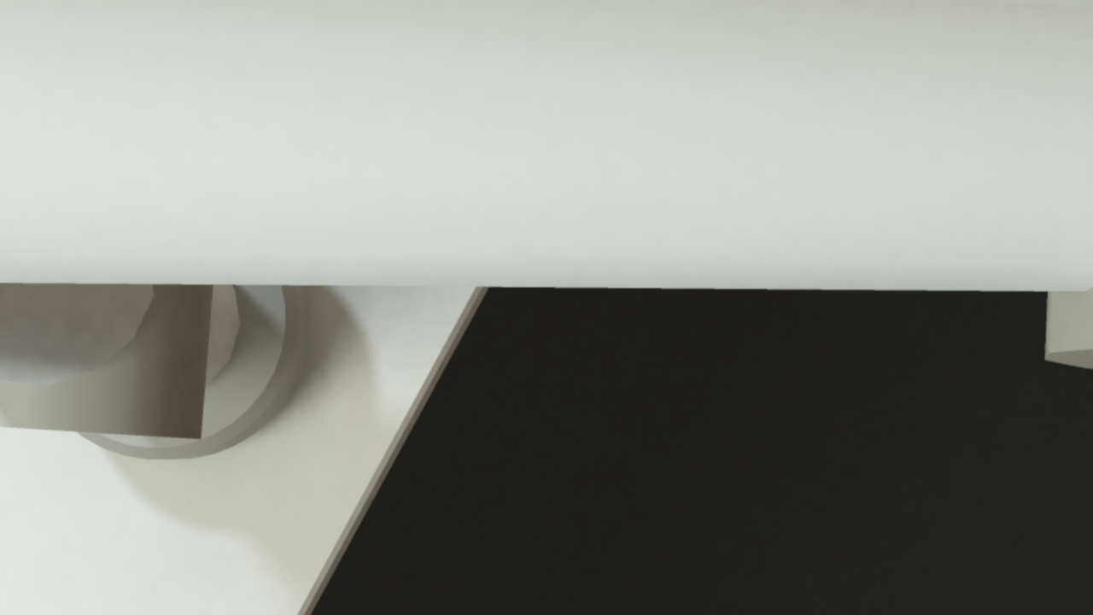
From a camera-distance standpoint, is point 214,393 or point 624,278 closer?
point 624,278

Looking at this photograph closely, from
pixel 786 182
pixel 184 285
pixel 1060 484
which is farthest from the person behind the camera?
pixel 1060 484

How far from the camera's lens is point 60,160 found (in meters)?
0.20

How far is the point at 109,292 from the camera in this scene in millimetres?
440

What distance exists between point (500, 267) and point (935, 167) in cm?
5.6

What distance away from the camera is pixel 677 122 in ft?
0.69

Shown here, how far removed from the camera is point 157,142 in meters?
0.20

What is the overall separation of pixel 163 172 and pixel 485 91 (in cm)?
3.8

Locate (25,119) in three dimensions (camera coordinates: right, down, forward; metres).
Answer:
(-0.058, -0.021, 0.195)

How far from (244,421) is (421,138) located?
39.5 cm

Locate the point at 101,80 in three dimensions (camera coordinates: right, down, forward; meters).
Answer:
(-0.050, -0.025, 0.195)

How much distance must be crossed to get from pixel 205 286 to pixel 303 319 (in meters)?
0.11

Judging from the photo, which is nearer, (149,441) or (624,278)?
(624,278)

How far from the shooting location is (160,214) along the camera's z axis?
20.4 centimetres

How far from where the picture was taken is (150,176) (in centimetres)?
20.0

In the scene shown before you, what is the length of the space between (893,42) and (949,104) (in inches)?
0.42

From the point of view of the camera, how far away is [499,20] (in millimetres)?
205

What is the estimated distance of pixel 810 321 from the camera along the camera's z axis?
1427 millimetres

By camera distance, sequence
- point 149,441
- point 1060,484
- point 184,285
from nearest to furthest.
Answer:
point 184,285, point 149,441, point 1060,484

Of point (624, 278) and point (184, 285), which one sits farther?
point (184, 285)

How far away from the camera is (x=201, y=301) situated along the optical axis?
0.49 m

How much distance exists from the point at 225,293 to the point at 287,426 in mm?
71

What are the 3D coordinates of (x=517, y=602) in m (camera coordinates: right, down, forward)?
(-0.023, 0.238, 1.408)
